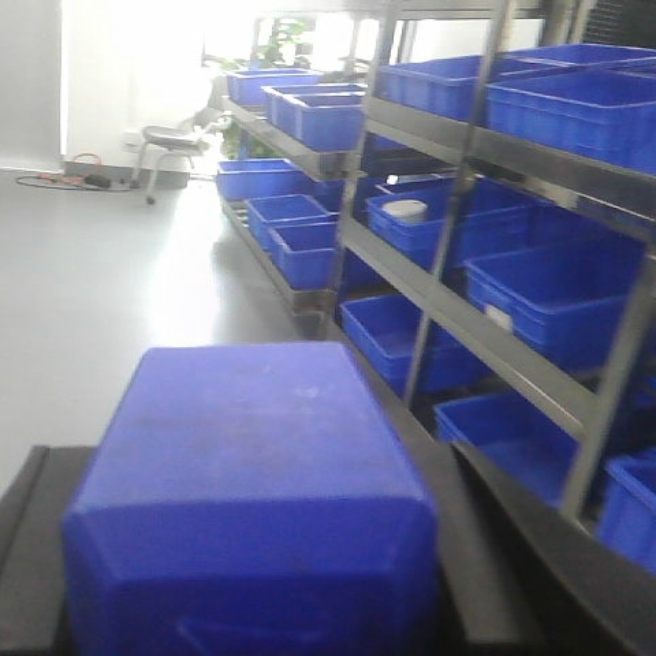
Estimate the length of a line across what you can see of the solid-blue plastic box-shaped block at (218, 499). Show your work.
Physical size ≈ 3.9 cm
Endpoints: (74, 499), (431, 499)
Apparent size = 431 − 74 = 357 px
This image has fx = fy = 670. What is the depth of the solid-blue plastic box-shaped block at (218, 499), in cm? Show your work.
Distance from the camera = focal length × physical size ÷ apparent size = 670 × 3.9 ÷ 357 = 7.3 cm
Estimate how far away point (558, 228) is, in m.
1.911
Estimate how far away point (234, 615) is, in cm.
6.9
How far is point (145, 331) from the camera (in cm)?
241.2
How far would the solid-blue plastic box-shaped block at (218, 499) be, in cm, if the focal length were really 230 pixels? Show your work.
Distance from the camera = focal length × physical size ÷ apparent size = 230 × 3.9 ÷ 357 = 2.5 cm
